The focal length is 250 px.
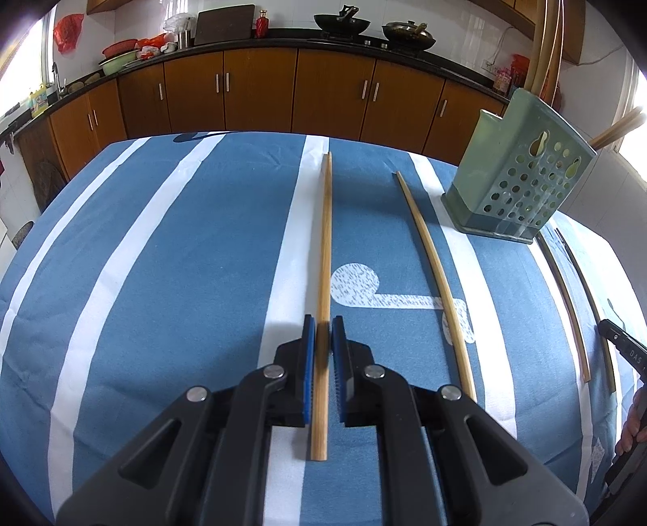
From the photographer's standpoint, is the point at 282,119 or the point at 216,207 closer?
the point at 216,207

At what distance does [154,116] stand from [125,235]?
1494 mm

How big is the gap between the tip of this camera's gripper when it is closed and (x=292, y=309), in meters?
0.020

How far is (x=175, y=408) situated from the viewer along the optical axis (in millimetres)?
55

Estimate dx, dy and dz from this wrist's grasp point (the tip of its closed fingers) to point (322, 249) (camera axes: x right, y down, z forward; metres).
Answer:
(0.000, -0.044, 0.031)

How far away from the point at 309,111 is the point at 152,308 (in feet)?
4.187

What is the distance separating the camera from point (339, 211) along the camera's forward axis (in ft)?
0.631

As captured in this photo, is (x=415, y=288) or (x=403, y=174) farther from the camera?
(x=403, y=174)

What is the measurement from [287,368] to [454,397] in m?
0.058

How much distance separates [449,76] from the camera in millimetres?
866

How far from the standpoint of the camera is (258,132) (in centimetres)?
27.3

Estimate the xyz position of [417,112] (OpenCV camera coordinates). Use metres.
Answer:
(0.495, -0.795, 1.064)

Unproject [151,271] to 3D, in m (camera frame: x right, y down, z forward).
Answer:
(-0.113, 0.005, 0.135)

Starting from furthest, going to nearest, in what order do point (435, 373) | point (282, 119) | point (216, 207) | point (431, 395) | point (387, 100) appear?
1. point (282, 119)
2. point (387, 100)
3. point (216, 207)
4. point (435, 373)
5. point (431, 395)

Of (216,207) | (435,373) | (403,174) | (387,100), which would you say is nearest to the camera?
(435,373)

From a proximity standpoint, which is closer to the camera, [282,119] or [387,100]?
[387,100]

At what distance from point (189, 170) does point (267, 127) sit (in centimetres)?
117.5

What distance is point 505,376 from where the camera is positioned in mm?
117

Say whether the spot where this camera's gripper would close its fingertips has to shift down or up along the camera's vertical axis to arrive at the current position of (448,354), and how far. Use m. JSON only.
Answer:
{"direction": "down", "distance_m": 0.018}

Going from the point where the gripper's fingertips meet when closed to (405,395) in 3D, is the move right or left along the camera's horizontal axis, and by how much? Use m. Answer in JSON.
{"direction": "right", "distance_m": 0.025}

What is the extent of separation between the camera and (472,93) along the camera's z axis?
2.978 feet

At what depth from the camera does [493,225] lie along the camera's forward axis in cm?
19.7

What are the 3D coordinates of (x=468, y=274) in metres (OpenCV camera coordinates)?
(0.113, 0.008, 0.169)

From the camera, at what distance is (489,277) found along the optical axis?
170 mm

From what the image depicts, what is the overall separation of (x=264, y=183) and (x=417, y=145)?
131.2 centimetres

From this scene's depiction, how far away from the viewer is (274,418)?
0.211 ft

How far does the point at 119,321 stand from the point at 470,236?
0.282 m
